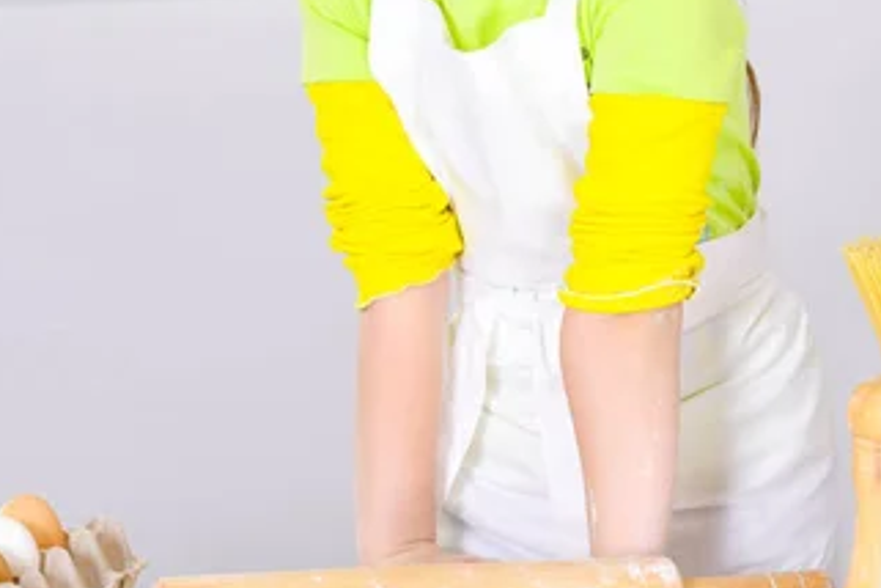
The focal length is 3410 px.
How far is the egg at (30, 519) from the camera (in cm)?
179.5
